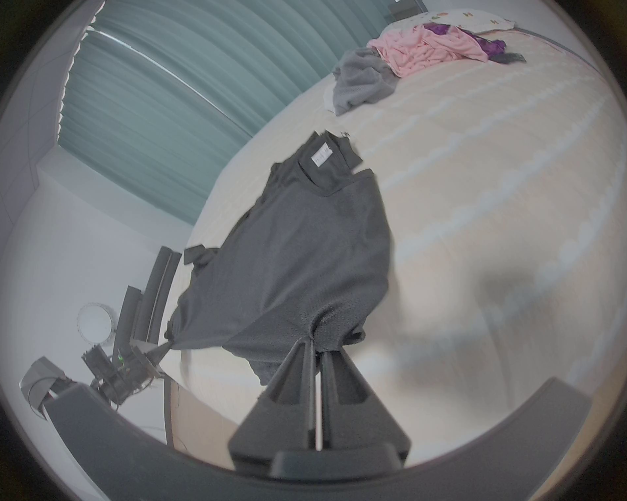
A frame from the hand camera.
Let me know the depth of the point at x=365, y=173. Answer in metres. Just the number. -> 0.177
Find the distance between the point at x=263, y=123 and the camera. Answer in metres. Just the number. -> 1.236
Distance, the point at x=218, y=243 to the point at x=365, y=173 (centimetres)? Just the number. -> 39.5
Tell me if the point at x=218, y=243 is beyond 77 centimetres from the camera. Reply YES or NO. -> NO
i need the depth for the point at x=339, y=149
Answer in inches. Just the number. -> 8.4
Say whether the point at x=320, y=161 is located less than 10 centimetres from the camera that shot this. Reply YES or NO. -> NO
